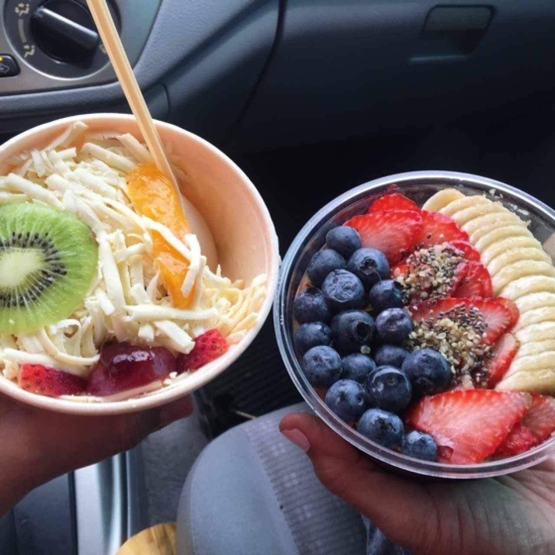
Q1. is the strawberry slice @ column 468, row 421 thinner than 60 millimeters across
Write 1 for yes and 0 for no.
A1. 1

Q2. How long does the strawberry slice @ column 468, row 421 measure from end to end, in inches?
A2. 1.7 inches end to end.

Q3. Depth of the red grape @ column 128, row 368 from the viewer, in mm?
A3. 338 millimeters from the camera.

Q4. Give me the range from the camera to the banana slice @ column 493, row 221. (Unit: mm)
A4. Its depth is about 411 millimeters.

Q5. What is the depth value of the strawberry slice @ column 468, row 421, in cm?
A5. Depth: 37.1 centimeters.

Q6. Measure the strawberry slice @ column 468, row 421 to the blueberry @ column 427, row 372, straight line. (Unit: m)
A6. Roughly 0.023 meters in a straight line.

